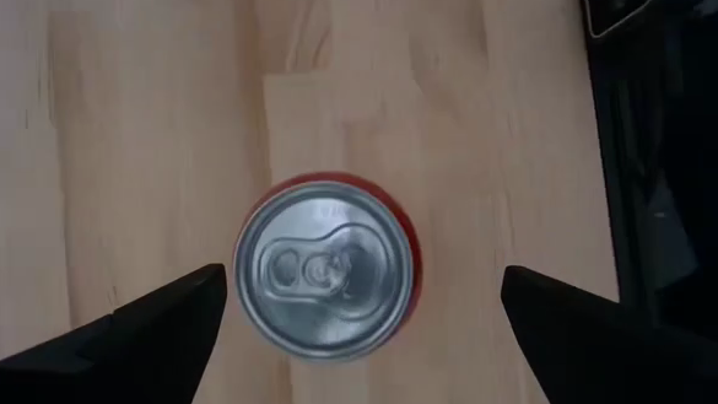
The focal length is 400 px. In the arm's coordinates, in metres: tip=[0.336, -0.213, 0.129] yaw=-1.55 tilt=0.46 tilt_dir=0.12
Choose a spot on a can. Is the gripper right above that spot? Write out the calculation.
Can: at (328, 268)
Going straight down, the gripper lands at: (368, 283)
Offset right in the image ≈ -0.012 m
Offset up in the image ≈ 0.004 m
Image right, in the arm's axes = (cos(yaw), sin(yaw)) = (cos(-1.55), sin(-1.55)) = (0.021, -1.000)
Image up, in the arm's axes = (-sin(yaw), cos(yaw)) = (1.000, 0.021)
Move = offset right × image right + offset up × image up = -0.012 × (0.021, -1.000) + 0.004 × (1.000, 0.021) = (0.004, 0.012) m
Target = tip + move = (0.336, -0.213) + (0.004, 0.012) = (0.340, -0.201) m
Distance to move = √(0.004² + 0.012²) = 0.013 m
Lined up (within 0.02 m)? 0.013 < 0.02, so yes
